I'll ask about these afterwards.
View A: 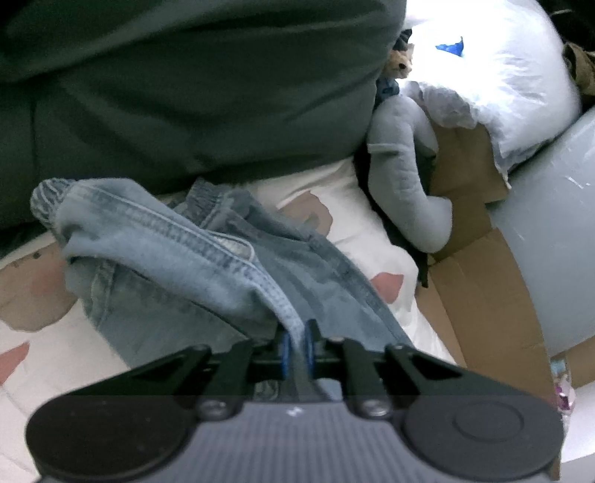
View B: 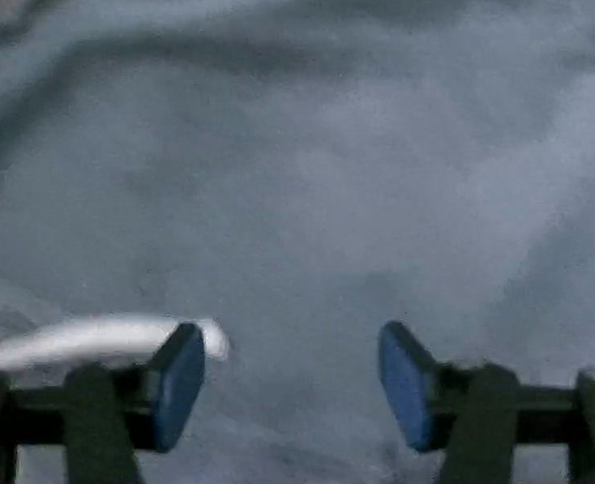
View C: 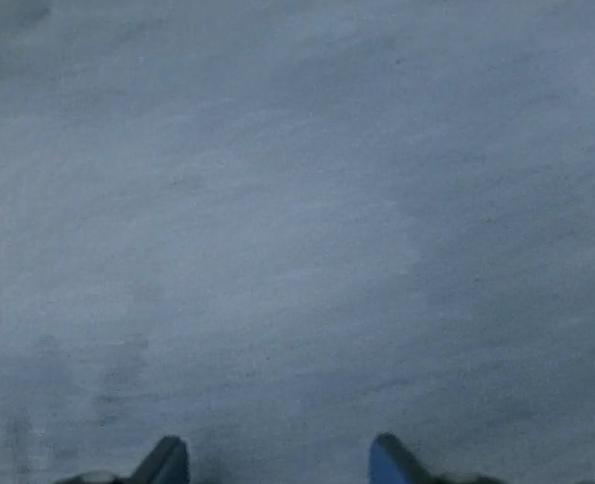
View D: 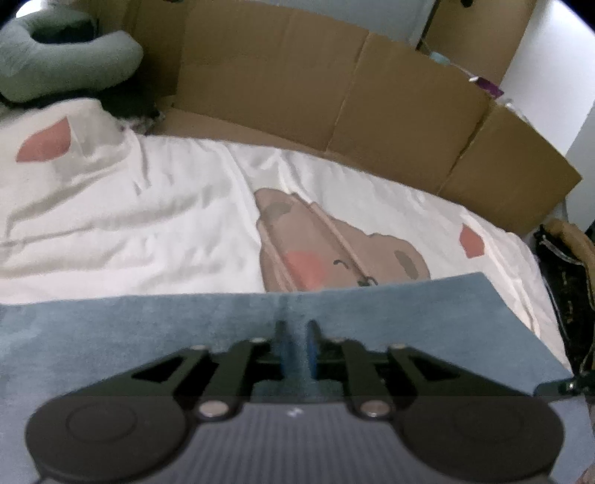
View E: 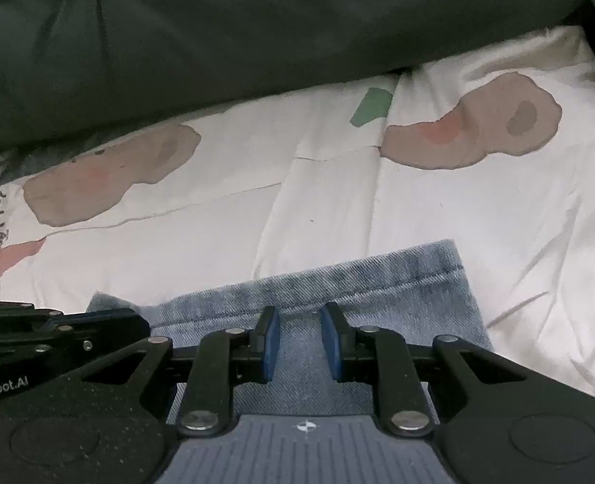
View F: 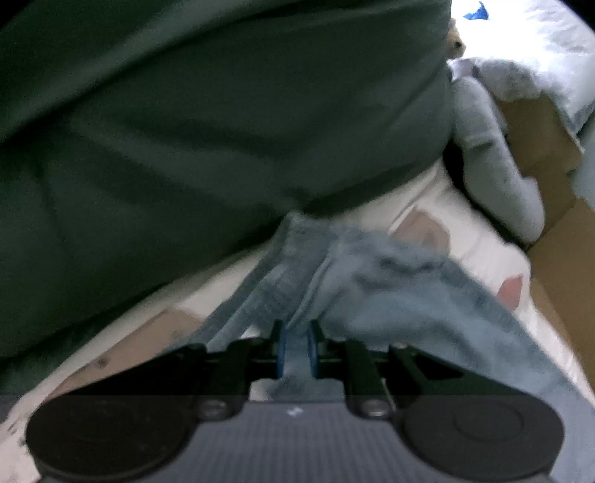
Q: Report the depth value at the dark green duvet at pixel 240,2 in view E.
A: approx. 23.2 cm
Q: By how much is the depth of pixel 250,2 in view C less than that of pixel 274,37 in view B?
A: 3.8 cm
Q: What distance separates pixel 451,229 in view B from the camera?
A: approx. 23.9 cm
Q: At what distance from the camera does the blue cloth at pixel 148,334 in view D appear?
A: approx. 11.8 cm
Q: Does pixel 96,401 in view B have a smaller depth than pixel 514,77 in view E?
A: yes
